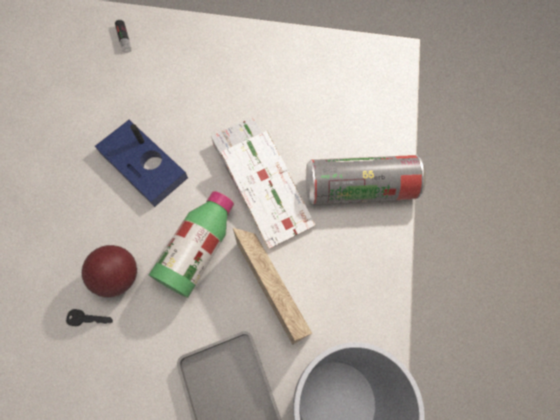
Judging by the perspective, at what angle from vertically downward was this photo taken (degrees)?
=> 22
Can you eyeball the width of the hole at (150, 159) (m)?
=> 0.027
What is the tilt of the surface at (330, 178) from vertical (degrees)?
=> 70
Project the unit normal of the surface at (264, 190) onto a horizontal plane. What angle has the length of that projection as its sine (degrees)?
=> 16
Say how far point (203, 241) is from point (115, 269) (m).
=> 0.094
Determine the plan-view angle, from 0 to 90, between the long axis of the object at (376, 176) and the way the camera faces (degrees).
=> 85
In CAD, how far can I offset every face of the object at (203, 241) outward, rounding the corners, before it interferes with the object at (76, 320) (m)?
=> 0.062
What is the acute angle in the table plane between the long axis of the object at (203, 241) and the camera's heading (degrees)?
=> 25
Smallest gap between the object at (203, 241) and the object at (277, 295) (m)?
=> 0.011
